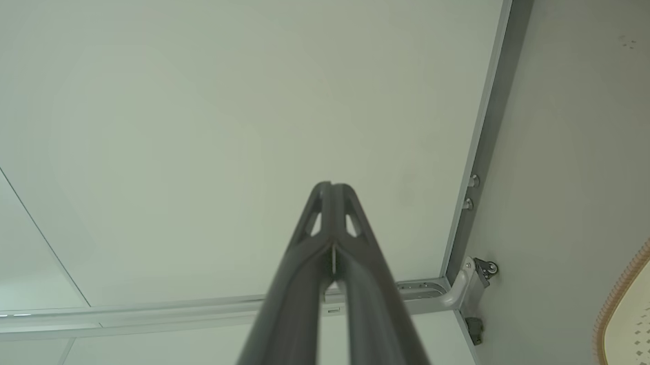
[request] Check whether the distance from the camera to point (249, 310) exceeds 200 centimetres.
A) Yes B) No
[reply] B)
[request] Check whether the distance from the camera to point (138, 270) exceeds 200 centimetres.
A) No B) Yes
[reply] A)
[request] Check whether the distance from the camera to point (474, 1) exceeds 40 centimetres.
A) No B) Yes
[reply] B)
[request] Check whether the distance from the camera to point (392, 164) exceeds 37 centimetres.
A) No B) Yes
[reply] B)
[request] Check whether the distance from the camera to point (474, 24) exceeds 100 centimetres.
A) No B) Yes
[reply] A)
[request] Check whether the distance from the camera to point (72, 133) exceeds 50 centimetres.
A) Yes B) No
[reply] A)
